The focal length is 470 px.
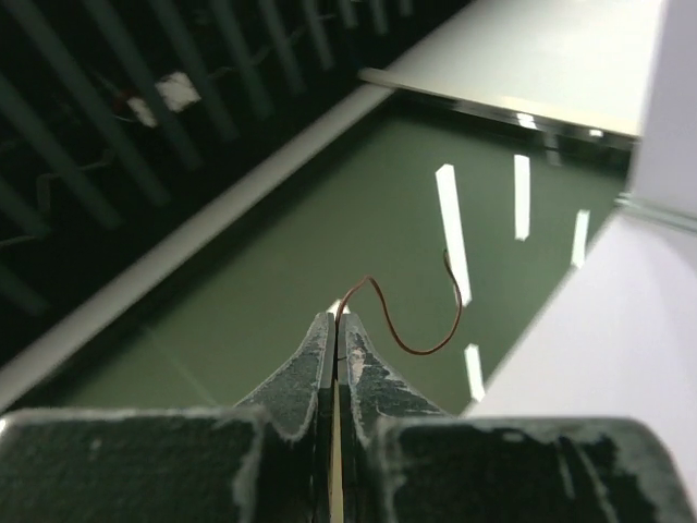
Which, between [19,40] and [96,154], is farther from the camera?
[96,154]

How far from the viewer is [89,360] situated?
51.02 inches

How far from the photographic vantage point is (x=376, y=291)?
1.222 metres

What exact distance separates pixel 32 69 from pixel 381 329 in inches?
41.73

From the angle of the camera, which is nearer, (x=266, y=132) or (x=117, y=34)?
(x=117, y=34)

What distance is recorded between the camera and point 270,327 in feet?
4.074

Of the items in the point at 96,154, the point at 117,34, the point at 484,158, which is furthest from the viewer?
the point at 484,158

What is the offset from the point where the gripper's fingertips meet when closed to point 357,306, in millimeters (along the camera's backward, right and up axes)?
(-1065, 26, -97)

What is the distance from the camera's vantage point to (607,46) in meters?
1.566

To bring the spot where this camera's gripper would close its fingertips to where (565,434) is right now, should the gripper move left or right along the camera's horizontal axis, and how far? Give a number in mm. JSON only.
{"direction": "right", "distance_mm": 18}

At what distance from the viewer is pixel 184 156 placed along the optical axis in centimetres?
149.7

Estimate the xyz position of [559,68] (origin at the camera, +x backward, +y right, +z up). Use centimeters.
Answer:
(-156.4, 70.1, 64.4)

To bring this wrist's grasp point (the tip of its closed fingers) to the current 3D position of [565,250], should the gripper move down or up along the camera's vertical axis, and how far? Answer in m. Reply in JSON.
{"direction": "up", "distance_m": 0.047}

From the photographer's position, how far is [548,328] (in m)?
0.870

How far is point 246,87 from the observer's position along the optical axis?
156.2 cm

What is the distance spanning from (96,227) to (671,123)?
142.6cm

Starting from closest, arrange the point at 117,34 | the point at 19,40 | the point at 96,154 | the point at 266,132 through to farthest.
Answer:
the point at 19,40
the point at 117,34
the point at 96,154
the point at 266,132

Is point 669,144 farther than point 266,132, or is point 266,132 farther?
point 266,132

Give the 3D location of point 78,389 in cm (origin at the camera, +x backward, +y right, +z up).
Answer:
(-126.0, -73.2, -34.7)

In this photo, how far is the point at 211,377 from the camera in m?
1.184

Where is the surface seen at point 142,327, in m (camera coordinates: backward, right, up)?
(-1.359, -0.602, -0.192)

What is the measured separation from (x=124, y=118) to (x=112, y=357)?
0.679 metres

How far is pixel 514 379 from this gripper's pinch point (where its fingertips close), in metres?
0.760

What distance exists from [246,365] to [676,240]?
0.979 metres

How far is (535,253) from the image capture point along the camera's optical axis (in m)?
1.168

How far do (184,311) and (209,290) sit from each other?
0.093 metres

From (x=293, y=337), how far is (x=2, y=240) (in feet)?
2.659
